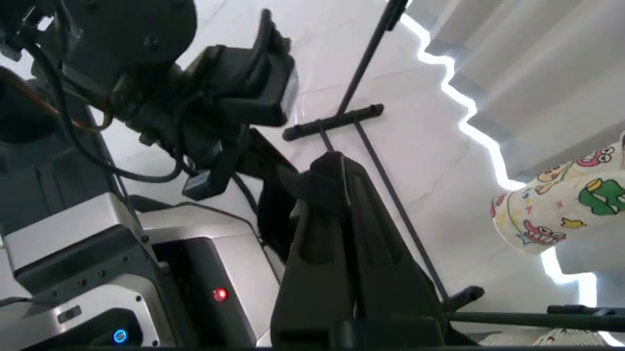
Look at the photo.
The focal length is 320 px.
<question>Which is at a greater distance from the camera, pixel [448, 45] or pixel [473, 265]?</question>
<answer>Pixel [448, 45].</answer>
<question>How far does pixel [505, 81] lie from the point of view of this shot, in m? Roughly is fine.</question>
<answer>1.12 m.</answer>
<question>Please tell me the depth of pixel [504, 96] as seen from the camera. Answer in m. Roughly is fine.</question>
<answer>1.11 m.</answer>
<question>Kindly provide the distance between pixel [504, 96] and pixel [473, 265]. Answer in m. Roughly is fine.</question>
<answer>0.60 m.</answer>
